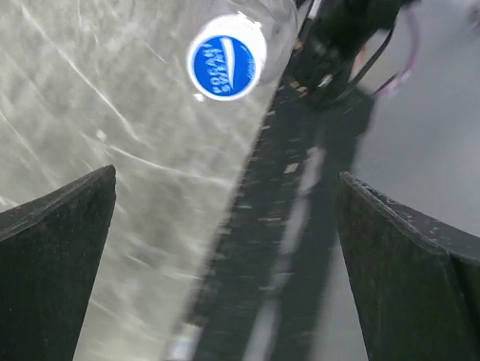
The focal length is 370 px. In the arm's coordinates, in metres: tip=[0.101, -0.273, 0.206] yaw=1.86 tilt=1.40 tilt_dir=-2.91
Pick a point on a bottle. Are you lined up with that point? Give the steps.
Bottle: at (243, 22)
Where the gripper would land if it went straight down: (157, 262)
Offset right in the picture ≈ -0.004 m
Offset up in the picture ≈ 0.051 m
Picture right, in the arm's axes = (cos(yaw), sin(yaw)) = (cos(1.86), sin(1.86)) = (-0.285, 0.958)
Picture up, in the arm's axes = (-sin(yaw), cos(yaw)) = (-0.958, -0.285)
Move = offset right × picture right + offset up × picture up = -0.004 × (-0.285, 0.958) + 0.051 × (-0.958, -0.285) = (-0.048, -0.018) m
Goal = tip + move = (0.101, -0.273) + (-0.048, -0.018) = (0.053, -0.291) m
Length of the move = √((-0.048)² + (-0.018)²) = 0.051 m
Lined up (within 0.02 m)? 0.051 ≥ 0.02, so no
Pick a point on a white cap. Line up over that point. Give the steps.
White cap: at (226, 53)
Where the gripper would land if it went straight down: (157, 262)
Offset right in the picture ≈ -0.008 m, ignoring height (the point only appears right of the landing spot because of the viewpoint)
Offset up in the picture ≈ 0.039 m
Picture right, in the arm's axes = (cos(yaw), sin(yaw)) = (cos(1.86), sin(1.86)) = (-0.285, 0.958)
Picture up, in the arm's axes = (-sin(yaw), cos(yaw)) = (-0.958, -0.285)
Move = offset right × picture right + offset up × picture up = -0.008 × (-0.285, 0.958) + 0.039 × (-0.958, -0.285) = (-0.035, -0.019) m
Goal = tip + move = (0.101, -0.273) + (-0.035, -0.019) = (0.066, -0.292) m
Length of the move = √((-0.035)² + (-0.019)²) = 0.040 m
Lined up before moving (within 0.02 m)? 0.040 ≥ 0.02, so no
